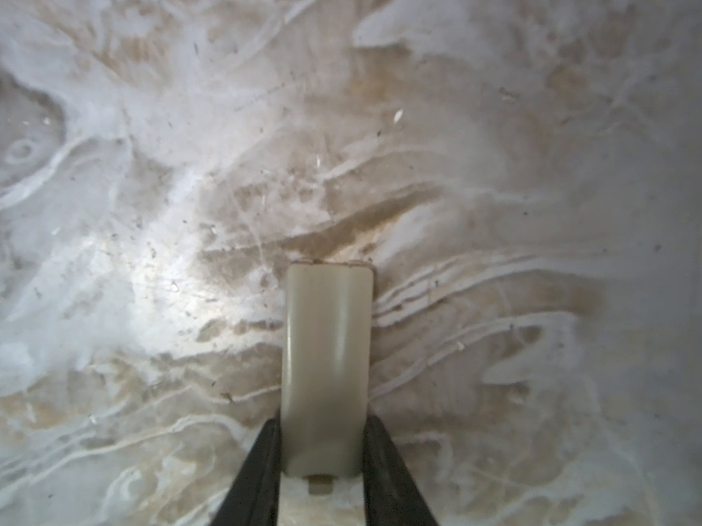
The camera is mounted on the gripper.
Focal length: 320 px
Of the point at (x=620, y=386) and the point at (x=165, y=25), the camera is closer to the point at (x=165, y=25).
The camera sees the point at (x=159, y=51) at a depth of 7.3 centimeters.
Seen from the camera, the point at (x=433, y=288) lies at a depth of 9.1 centimeters.
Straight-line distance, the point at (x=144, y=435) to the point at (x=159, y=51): 10.2 centimeters.
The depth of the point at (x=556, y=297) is 9.4 centimeters.
